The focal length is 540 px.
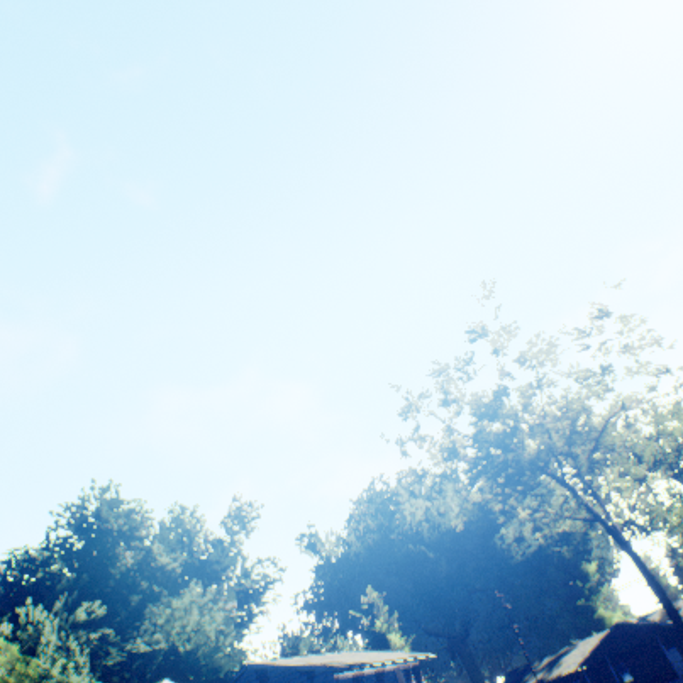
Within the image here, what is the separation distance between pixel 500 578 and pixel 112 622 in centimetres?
5366

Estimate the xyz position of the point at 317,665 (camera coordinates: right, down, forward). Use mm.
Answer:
(-1141, 17132, 28587)

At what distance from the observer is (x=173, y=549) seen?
51100 mm

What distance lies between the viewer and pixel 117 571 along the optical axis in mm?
45035

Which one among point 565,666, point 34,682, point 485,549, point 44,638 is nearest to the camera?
point 34,682

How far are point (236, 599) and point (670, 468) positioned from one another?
50.8m

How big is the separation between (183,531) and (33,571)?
12.3 meters

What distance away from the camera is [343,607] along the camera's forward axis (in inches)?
3004

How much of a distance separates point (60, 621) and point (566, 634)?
66.5 metres

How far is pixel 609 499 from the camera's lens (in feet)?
110

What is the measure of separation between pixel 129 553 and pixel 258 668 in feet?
70.1

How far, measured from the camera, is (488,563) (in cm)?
7469

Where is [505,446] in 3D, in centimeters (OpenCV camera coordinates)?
(944, 623, 3057)

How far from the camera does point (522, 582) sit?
71561 mm

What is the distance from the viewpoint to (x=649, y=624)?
1941 inches

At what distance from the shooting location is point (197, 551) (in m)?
51.2

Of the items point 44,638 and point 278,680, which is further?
point 44,638

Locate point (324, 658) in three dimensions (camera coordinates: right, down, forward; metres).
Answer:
(-0.91, 19.28, 32.83)

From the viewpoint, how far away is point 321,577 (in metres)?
80.4

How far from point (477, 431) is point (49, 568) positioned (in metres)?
39.2

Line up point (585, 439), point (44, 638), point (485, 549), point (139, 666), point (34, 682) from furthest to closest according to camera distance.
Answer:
point (485, 549) → point (139, 666) → point (44, 638) → point (34, 682) → point (585, 439)

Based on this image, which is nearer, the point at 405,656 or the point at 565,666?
the point at 405,656

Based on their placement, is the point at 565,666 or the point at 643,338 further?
the point at 565,666
